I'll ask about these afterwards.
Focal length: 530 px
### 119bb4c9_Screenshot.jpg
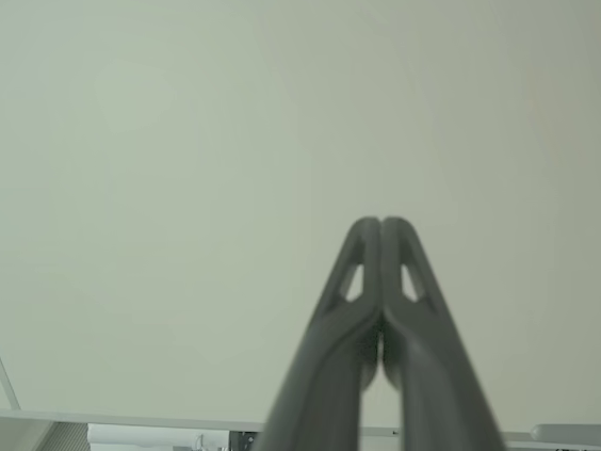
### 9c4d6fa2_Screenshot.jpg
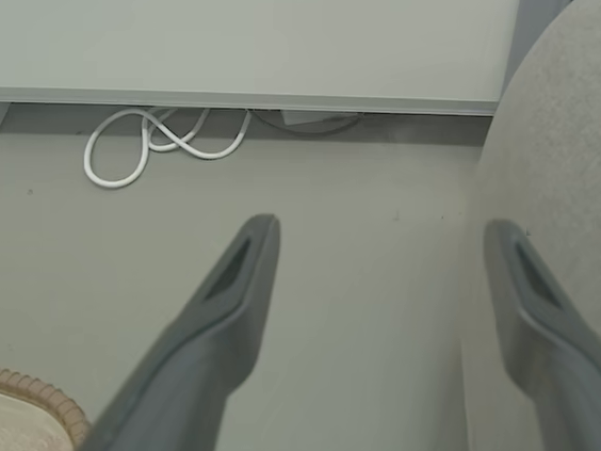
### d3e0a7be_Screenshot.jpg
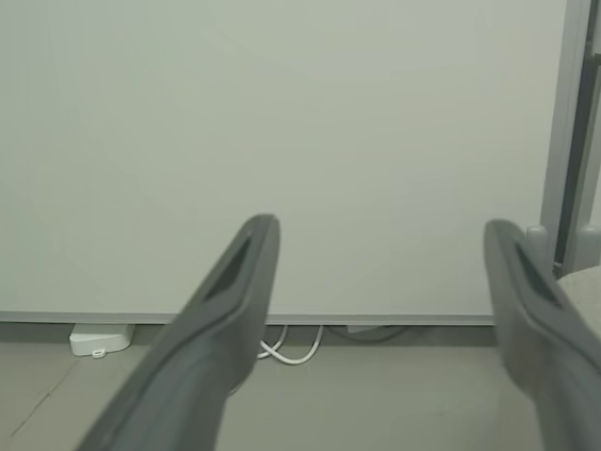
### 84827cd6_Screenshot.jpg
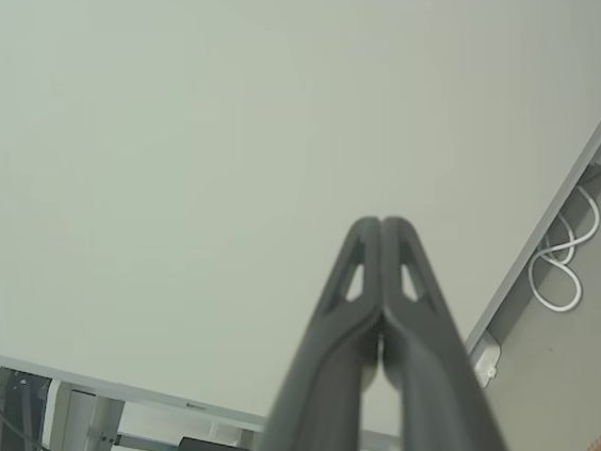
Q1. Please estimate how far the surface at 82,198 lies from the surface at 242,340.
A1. Approx. 34.5 centimeters.

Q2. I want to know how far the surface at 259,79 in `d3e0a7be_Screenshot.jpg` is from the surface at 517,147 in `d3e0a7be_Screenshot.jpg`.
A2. Approx. 35.9 centimeters.

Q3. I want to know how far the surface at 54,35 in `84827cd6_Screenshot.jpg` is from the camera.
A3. Approx. 69.7 centimeters.

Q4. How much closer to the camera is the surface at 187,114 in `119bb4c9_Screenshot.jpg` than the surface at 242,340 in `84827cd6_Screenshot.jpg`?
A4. 17.9 centimeters.

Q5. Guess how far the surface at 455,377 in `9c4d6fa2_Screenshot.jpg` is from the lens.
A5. Approx. 44.1 centimeters.

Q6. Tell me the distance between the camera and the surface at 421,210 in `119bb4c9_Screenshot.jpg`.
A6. Approx. 76.9 centimeters.

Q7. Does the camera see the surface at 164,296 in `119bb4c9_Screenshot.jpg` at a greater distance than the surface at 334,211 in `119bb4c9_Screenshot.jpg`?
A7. Yes.

